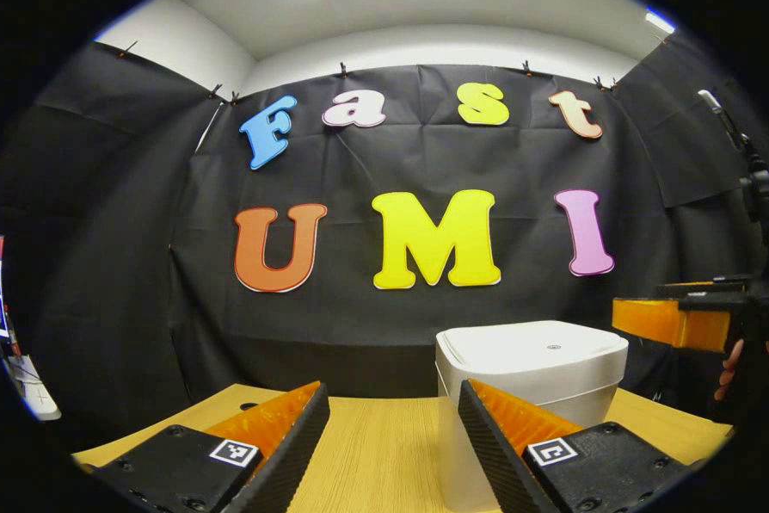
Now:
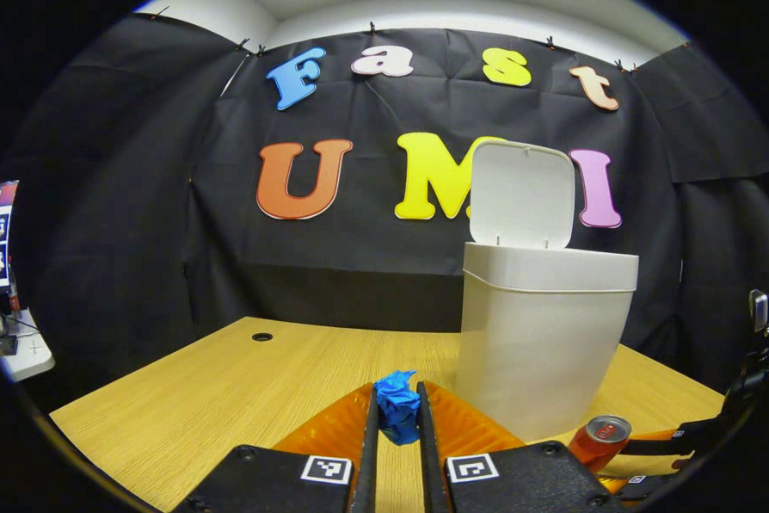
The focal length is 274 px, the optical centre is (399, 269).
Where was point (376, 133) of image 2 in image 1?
[350, 195]
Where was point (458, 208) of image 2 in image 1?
[440, 274]
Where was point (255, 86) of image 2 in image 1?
[229, 140]
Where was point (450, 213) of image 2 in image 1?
[431, 280]
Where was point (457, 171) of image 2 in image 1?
[435, 234]
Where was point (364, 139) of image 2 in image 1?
[338, 201]
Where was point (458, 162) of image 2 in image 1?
[437, 223]
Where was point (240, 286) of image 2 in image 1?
[226, 356]
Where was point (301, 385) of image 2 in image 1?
hidden
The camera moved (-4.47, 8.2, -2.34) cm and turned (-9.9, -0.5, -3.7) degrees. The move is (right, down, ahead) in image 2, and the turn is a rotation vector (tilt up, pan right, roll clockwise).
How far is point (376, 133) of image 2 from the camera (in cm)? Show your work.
Same point in image 1: (350, 195)
Lens distortion: too large to triangulate
Estimated depth ≈ 70.6 cm
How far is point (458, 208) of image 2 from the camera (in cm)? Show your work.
Same point in image 1: (440, 274)
Lens distortion: too large to triangulate
Estimated depth ≈ 71.7 cm
